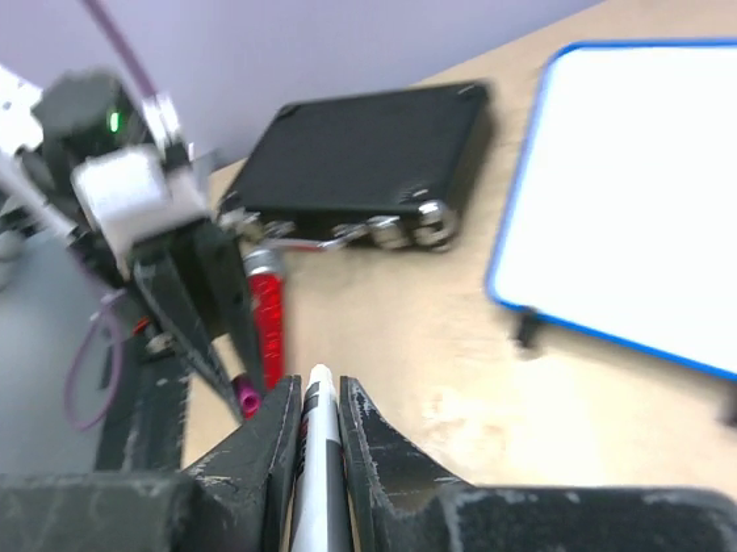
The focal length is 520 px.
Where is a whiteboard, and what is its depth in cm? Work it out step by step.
Location: (615, 243)
Endpoints: (611, 42), (611, 338)
Apparent size = 338 − 42 = 296 px
Physical size ≈ 21.8 cm
Depth = focal length × physical size / apparent size = 520 × 21.8 / 296 = 38.3 cm
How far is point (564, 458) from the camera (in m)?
0.377
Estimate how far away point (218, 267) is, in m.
0.306
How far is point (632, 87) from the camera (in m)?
0.368
